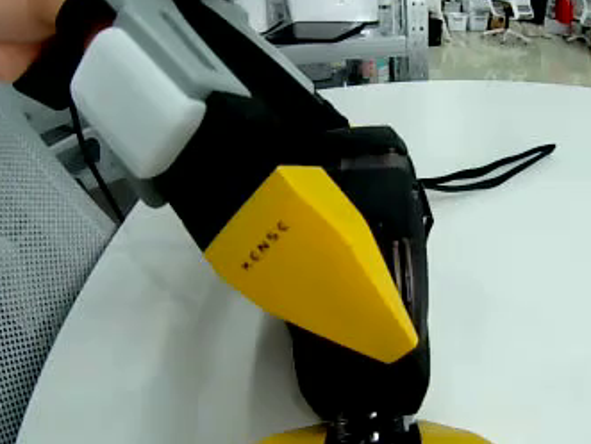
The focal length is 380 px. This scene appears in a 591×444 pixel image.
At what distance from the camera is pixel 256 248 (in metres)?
0.073

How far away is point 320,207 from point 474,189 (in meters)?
0.191

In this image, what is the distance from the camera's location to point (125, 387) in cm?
16.0

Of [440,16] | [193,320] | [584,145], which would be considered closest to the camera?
[193,320]

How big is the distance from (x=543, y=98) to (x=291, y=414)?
1.322 ft

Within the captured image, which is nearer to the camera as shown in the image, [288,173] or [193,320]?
[288,173]

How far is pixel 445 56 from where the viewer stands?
3248mm

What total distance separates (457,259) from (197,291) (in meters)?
0.142

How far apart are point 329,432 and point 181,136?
0.087 metres

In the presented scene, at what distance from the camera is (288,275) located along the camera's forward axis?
0.241ft

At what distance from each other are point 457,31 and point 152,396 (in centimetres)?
496.9

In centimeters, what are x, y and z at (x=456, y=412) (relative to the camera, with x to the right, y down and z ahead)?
(5.8, 7.3, 12.0)

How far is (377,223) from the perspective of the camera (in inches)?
4.07

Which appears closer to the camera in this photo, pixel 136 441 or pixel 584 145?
pixel 136 441

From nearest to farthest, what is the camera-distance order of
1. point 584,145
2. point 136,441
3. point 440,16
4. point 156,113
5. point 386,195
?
point 156,113, point 386,195, point 136,441, point 584,145, point 440,16

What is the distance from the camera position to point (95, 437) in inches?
5.49

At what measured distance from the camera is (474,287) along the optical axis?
0.165 m

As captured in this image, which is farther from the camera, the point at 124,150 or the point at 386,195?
the point at 386,195

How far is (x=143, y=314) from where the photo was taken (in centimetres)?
19.7

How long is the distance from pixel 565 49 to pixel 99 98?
498.5cm

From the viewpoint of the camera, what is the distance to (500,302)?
0.506 feet

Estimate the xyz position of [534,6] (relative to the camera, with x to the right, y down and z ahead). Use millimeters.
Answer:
(3012, -3050, 3735)

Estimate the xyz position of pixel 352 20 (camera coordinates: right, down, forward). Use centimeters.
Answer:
(13.4, -56.9, 94.7)
